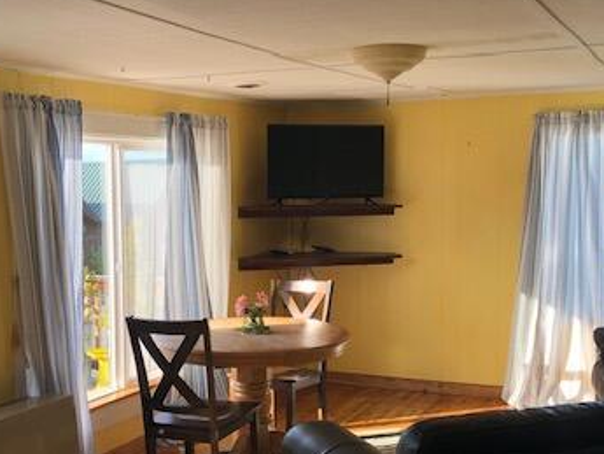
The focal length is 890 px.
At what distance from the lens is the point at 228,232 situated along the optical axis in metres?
6.24

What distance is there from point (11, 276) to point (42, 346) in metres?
0.39

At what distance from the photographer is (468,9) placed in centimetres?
317

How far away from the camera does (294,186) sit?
21.6ft

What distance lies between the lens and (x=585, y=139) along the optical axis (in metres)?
6.16

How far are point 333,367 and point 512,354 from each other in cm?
148

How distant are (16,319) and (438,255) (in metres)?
3.46

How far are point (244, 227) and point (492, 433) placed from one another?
416 centimetres

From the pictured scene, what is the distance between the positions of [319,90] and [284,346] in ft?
6.98

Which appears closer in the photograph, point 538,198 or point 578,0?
point 578,0

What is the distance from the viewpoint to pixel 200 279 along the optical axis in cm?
575

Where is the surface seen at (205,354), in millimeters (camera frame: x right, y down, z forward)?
(-457, 607, 4199)

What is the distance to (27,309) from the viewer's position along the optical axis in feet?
14.2

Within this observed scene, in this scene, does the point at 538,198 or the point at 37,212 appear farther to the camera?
the point at 538,198

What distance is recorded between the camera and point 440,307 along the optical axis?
684 cm

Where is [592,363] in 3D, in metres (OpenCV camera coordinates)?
(1.95, 0.93, 6.18)

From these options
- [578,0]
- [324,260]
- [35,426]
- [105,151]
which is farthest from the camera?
[324,260]

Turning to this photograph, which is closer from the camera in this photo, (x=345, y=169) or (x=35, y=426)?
(x=35, y=426)

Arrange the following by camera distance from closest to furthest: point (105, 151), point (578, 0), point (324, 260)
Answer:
point (578, 0) < point (105, 151) < point (324, 260)

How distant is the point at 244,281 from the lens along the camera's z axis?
6.69 m

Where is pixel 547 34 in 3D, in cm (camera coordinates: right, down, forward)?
(99, -78, 378)

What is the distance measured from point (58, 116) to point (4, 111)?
0.35 m

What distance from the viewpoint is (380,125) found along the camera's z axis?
6.78m
